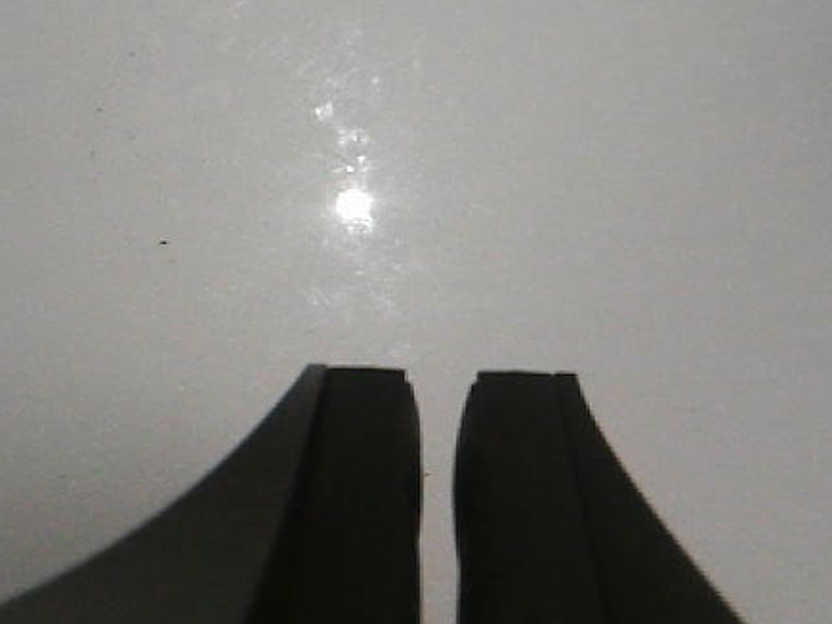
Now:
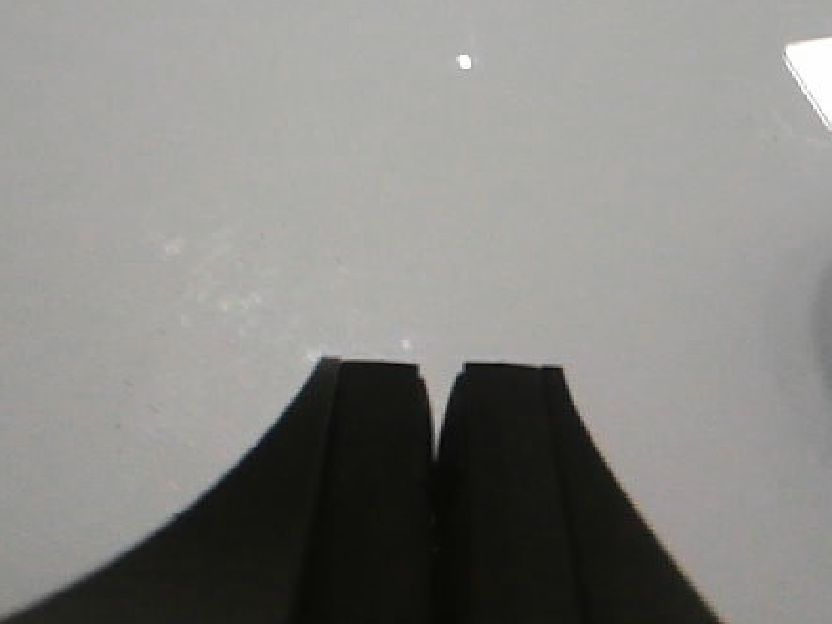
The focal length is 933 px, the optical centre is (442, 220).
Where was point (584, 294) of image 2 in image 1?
[606, 6]
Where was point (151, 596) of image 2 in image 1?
on the gripper
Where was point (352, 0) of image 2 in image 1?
out of view
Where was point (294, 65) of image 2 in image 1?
out of view
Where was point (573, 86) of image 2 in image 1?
out of view
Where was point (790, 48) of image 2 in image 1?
out of view
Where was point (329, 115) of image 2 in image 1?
out of view
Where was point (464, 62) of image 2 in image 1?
out of view
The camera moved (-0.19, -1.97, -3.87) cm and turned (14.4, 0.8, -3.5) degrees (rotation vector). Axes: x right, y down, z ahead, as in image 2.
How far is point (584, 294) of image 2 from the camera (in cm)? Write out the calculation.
In image 1: (606, 6)
Lens distortion: small
With the camera's turn undone = (606, 6) rotated by (-14.4, -0.8, 3.5) degrees = (594, 254)
Shift in y = 254 − 294 = -40 px
Pixels from centre = 254 − 220 = 34 px
Depth = (focal length × move down − pixels from centre × move ahead) / shift = (933 × (-1.97) − 34 × (-3.87)) / (-40) = (-1838.01 − (-131.58)) / (-40) = -1706.43 / (-40) = 42.7 cm
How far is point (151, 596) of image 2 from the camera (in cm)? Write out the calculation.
In image 1: it moves with the camera, so can't triangulate
Depth ≈ 7.0 cm
